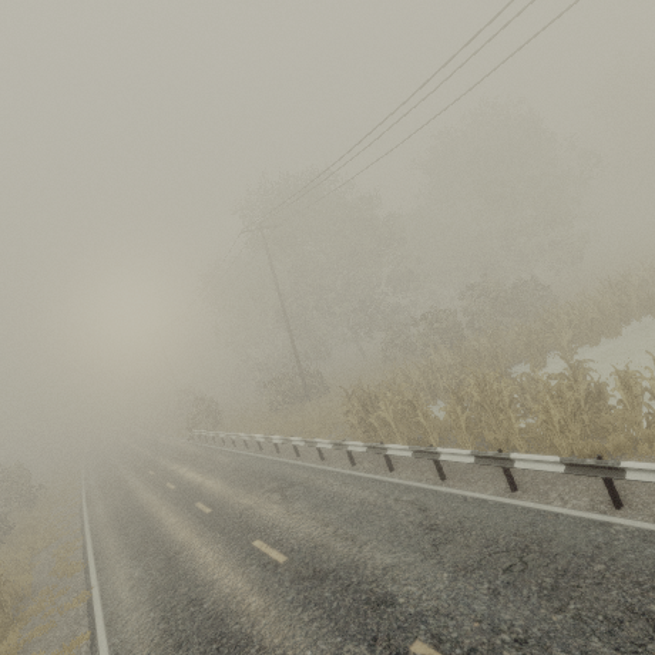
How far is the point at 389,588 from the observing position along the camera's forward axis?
7674 millimetres

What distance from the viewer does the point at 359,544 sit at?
9.39 meters

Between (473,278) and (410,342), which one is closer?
(410,342)

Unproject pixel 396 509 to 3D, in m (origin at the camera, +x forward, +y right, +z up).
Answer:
(10.44, 1.46, -3.95)

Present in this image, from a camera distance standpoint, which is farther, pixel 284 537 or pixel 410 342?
pixel 410 342

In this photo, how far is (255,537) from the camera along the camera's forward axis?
1151cm

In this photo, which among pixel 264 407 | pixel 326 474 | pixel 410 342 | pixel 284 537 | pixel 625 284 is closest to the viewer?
pixel 284 537

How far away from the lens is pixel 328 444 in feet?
50.8

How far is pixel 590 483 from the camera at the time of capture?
30.1 ft

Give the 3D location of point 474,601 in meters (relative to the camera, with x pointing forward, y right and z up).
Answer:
(6.74, 1.99, -3.75)

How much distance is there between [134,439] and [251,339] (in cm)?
1708

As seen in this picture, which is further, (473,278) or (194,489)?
(473,278)

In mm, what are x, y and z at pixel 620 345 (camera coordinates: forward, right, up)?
(18844, 11273, -620)

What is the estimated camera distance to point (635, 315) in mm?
20160

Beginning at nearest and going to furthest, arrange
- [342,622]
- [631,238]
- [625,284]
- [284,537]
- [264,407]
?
[342,622], [284,537], [625,284], [264,407], [631,238]

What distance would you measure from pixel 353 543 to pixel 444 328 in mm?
18678

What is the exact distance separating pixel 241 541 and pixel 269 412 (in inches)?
746

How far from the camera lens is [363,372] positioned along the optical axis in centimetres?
3255
